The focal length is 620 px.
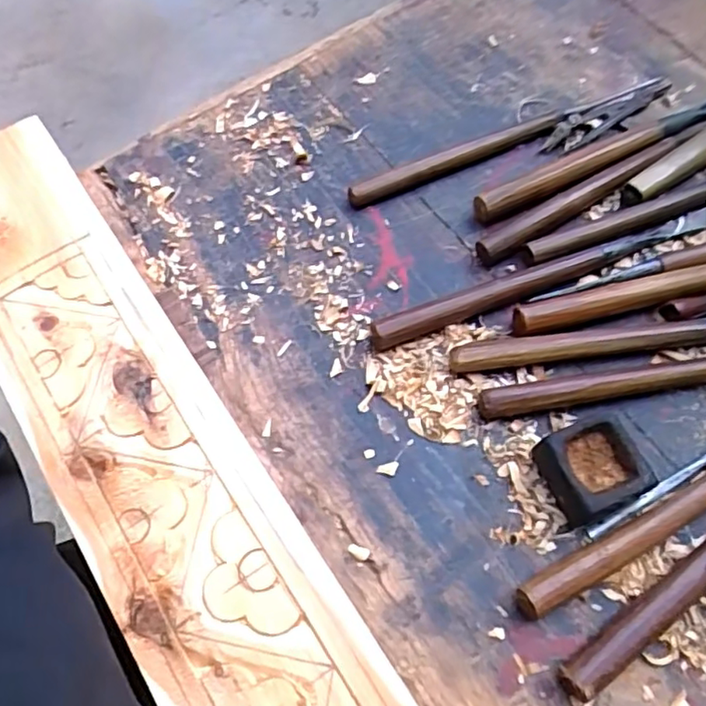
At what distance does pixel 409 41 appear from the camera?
1.610ft

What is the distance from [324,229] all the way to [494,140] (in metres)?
0.137

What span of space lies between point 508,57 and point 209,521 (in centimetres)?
40.4

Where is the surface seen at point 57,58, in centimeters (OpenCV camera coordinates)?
(-53.8, -53.7, 112.6)

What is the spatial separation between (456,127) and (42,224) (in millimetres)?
296

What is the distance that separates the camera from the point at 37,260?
1.260 feet

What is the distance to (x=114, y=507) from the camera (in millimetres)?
321

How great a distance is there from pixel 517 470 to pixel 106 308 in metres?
0.259

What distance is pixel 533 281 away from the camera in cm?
38.6

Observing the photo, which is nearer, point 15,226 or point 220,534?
point 220,534

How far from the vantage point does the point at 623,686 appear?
302 mm

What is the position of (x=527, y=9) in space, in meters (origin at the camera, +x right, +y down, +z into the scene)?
(0.141, -0.277, 0.499)

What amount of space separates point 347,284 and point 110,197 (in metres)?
0.190

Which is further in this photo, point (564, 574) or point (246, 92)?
point (246, 92)

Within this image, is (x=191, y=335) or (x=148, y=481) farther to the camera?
(x=191, y=335)

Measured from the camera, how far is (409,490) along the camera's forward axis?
347mm

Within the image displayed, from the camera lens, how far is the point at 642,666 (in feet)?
1.003

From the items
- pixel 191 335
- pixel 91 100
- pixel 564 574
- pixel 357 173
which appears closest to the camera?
pixel 564 574

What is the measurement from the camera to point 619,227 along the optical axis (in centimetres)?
40.1

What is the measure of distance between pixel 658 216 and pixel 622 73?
137 mm

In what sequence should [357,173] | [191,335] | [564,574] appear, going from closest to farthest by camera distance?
1. [564,574]
2. [191,335]
3. [357,173]

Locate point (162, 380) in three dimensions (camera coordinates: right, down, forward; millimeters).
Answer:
(-107, 16, 348)

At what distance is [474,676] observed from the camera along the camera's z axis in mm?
306
